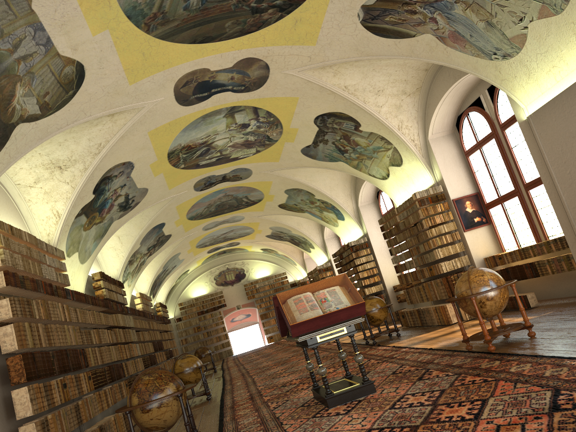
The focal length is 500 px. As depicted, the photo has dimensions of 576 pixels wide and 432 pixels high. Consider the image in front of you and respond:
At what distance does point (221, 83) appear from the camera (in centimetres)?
1241

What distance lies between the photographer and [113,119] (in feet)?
38.3

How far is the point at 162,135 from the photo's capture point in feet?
45.2

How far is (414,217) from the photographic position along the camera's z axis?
48.4ft

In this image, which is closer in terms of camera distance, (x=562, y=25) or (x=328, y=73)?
(x=562, y=25)

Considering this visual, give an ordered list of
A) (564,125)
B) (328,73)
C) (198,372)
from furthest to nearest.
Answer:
(198,372), (328,73), (564,125)

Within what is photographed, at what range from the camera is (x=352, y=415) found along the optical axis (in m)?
6.83

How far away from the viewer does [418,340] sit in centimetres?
1281

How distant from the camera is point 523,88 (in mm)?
10051

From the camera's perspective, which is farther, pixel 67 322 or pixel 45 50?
pixel 67 322

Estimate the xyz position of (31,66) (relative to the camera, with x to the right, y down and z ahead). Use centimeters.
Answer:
(-418, -260, 812)

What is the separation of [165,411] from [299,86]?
29.4 feet

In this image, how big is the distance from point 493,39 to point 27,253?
33.3 feet

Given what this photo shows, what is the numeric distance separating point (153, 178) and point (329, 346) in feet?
28.9

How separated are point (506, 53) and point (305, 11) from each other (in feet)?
13.4

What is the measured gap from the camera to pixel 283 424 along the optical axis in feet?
25.1

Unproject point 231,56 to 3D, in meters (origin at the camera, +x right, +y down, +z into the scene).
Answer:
(-1.28, -3.85, 11.33)

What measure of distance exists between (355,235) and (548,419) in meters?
19.2

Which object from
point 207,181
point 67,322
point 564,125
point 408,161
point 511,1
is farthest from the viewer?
point 207,181

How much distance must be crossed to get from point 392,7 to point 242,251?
99.6ft

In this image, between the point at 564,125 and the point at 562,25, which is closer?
the point at 562,25

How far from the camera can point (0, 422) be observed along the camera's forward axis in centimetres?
847

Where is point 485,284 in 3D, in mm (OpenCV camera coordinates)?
(3386, 1000, 8541)
